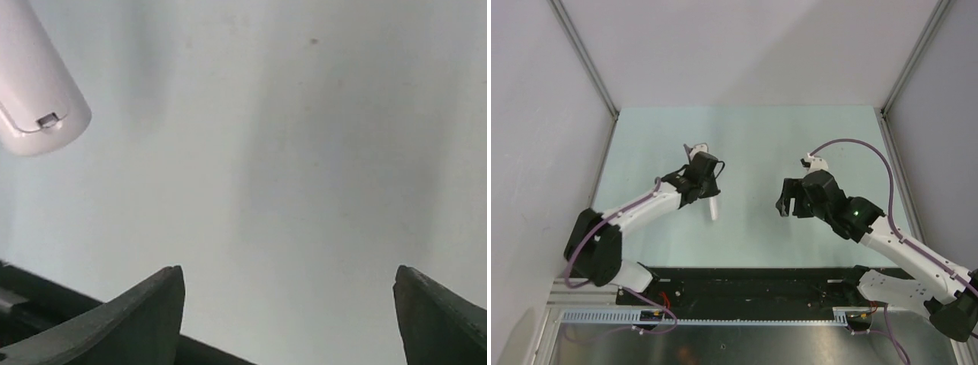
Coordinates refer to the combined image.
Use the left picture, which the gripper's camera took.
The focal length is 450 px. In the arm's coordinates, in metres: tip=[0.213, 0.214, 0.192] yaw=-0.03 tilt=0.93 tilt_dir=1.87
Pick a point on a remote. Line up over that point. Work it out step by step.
Remote: at (2, 58)
Spot straight below the gripper: (391, 246)
Offset right in the image ≈ -0.137 m
Offset up in the image ≈ 0.091 m
Image right, in the arm's axes = (cos(yaw), sin(yaw)) = (cos(-0.03), sin(-0.03)) = (1.000, -0.030)
Image up, in the arm's axes = (-sin(yaw), cos(yaw)) = (0.030, 1.000)
Move = offset right × image right + offset up × image up = -0.137 × (1.000, -0.030) + 0.091 × (0.030, 1.000) = (-0.134, 0.095) m
Target = tip + move = (0.213, 0.214) + (-0.134, 0.095) = (0.079, 0.309) m
Distance to move = √((-0.134)² + 0.095²) = 0.164 m
Lined up before the move (within 0.02 m)? 0.164 ≥ 0.02, so no
